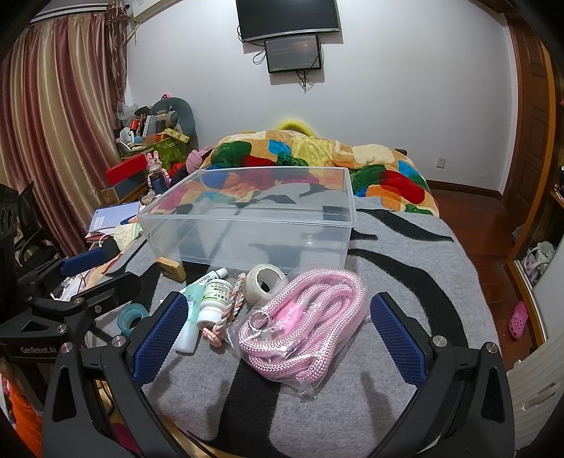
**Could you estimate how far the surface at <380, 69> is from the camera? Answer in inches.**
44.7 inches.

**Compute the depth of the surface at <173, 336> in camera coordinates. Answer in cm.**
8.6 centimetres.

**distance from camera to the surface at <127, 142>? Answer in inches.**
59.6 inches.

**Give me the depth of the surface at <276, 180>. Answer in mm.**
338 millimetres.

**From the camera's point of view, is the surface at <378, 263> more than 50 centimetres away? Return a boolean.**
False

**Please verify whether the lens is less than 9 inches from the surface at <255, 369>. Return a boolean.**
True

